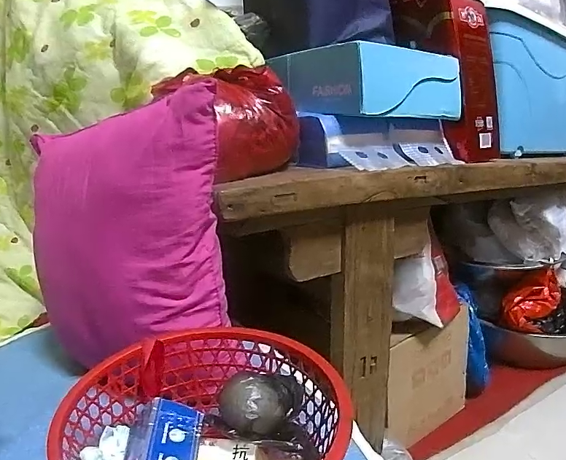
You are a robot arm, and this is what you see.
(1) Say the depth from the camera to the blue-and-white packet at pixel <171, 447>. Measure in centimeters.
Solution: I'd say 27.4 centimeters.
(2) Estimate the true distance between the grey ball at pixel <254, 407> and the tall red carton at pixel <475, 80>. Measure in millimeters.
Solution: Looks like 683 millimeters.
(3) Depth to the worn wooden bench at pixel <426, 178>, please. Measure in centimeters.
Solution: Roughly 65.8 centimeters.
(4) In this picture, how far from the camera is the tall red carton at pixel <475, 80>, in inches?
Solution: Close to 28.1 inches.
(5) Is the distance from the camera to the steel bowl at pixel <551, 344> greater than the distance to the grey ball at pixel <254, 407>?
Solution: Yes
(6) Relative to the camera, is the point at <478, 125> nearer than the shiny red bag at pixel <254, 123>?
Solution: No
